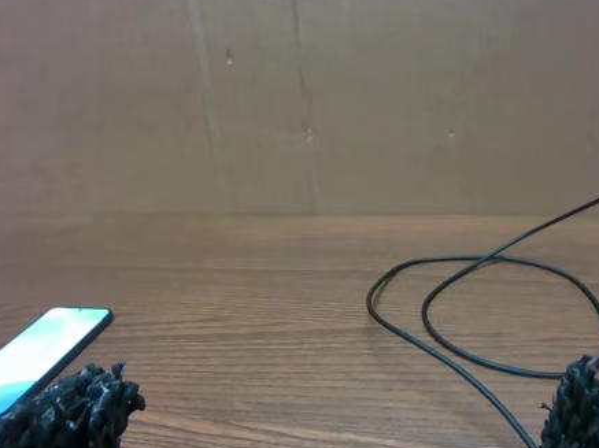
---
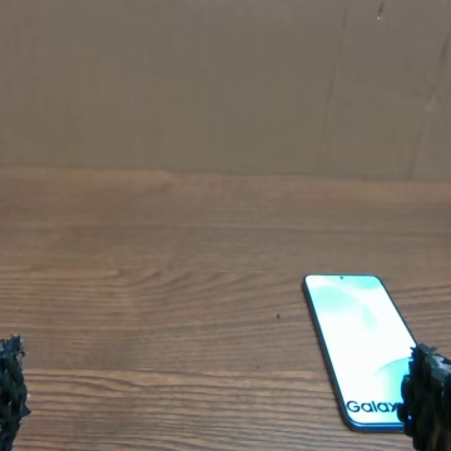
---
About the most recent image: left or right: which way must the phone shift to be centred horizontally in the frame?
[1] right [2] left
2
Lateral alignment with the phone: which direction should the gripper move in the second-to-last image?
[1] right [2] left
2
